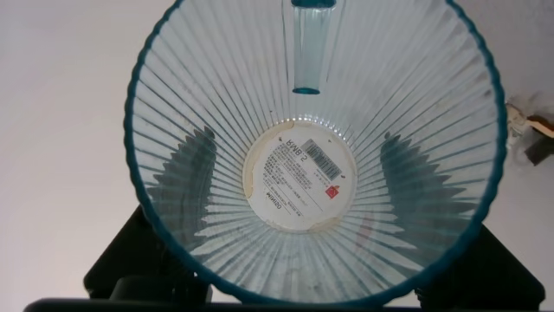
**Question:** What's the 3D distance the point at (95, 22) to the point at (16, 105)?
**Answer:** 0.146 m

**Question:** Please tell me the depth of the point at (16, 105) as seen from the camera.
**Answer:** 0.348 m

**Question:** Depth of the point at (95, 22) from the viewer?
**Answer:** 0.336 m

